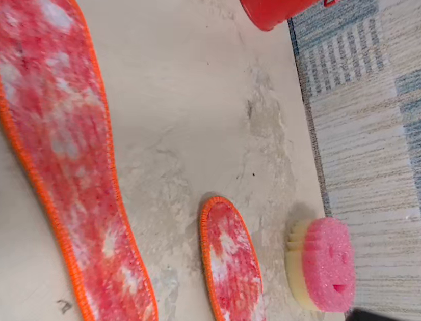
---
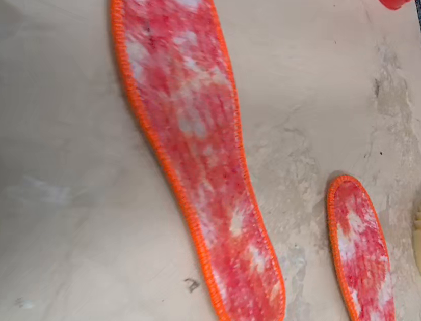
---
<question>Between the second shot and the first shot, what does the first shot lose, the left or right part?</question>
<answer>left</answer>
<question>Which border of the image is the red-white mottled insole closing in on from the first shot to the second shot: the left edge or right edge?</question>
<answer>right edge</answer>
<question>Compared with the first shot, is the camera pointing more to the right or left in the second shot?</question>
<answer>left</answer>
